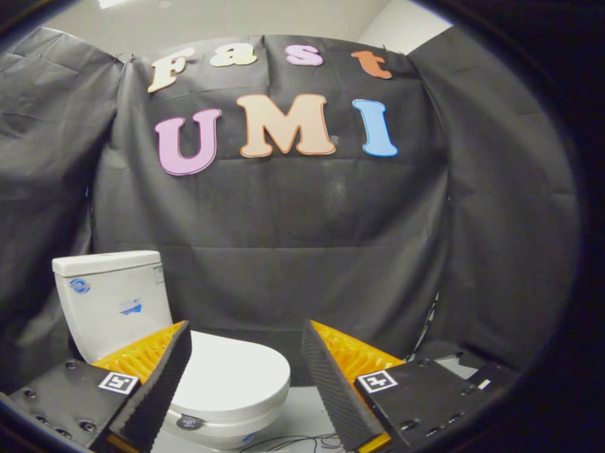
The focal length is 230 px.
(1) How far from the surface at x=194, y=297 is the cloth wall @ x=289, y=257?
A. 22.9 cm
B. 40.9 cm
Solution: B
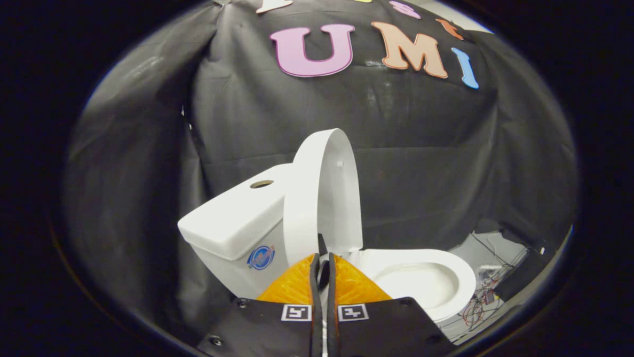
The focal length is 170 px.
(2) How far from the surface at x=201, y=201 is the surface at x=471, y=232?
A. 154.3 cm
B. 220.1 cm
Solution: A
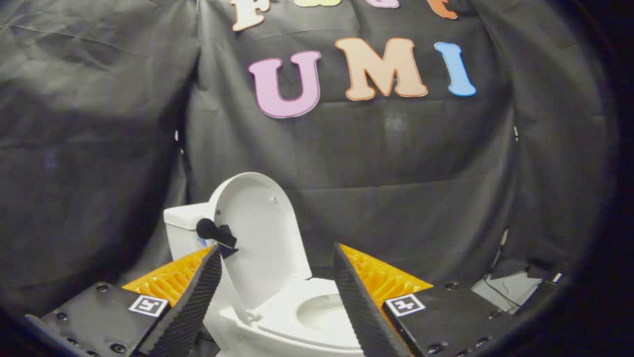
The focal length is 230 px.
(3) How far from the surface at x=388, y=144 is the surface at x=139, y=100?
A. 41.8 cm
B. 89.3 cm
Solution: B
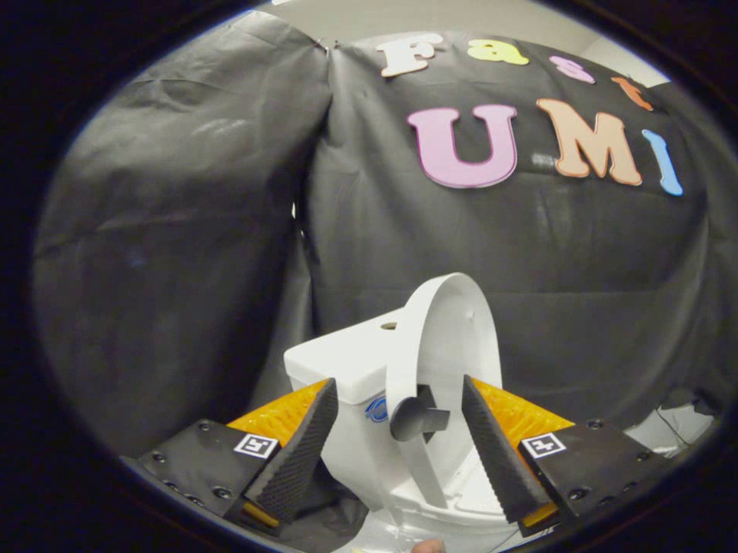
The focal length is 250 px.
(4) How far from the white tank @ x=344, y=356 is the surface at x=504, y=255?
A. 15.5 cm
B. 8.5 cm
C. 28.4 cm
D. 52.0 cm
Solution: D
